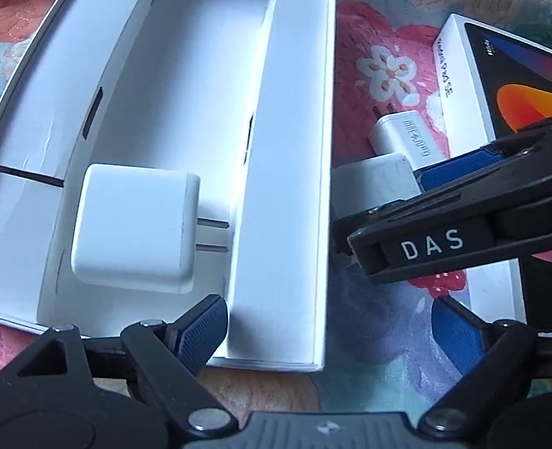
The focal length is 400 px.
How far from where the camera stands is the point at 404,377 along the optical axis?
0.194 meters

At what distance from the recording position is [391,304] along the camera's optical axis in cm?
21.2

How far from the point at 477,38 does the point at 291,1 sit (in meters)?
0.153

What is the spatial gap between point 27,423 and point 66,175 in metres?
0.133

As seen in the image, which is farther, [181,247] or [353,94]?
[353,94]

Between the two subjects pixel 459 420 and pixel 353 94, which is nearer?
pixel 459 420

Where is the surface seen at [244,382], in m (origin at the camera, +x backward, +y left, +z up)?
(-0.175, 0.016, -0.072)

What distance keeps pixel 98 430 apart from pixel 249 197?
0.135m

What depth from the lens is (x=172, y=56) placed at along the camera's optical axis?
22.8cm

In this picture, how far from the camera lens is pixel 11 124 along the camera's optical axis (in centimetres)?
15.9

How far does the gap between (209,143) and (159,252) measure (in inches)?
3.02

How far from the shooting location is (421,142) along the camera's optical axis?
23.5 centimetres

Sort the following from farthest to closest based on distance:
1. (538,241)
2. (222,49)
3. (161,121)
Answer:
1. (222,49)
2. (161,121)
3. (538,241)

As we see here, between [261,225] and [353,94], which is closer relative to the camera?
[261,225]

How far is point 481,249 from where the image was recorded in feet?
0.335

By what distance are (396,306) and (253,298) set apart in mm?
89

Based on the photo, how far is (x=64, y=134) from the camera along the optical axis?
6.62 inches

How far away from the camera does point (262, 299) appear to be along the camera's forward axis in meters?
0.167

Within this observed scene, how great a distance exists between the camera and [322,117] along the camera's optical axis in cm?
20.2

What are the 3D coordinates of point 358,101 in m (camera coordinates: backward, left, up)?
(-0.258, -0.054, 0.083)

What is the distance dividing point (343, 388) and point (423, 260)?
0.098m

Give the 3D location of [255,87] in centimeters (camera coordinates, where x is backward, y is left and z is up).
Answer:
(-21.4, 1.2, 7.5)

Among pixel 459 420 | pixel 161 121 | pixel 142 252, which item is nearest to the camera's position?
pixel 459 420
